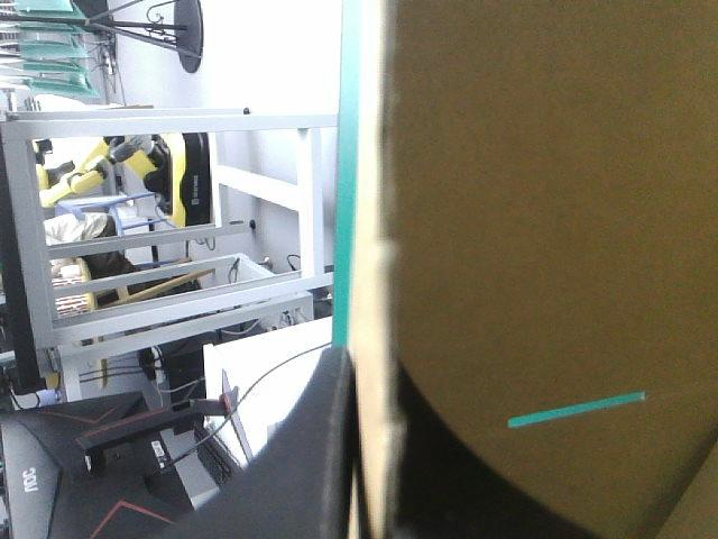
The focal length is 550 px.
distance camera to the point at (112,459) (m):
1.63
the point at (364,411) vs the point at (496,487) farther:
point at (364,411)
the point at (107,409) z distance from camera (m):
1.91
closer: the point at (169,313) or the point at (293,442):
point at (293,442)
distance camera to the point at (130,410) (m):
1.90
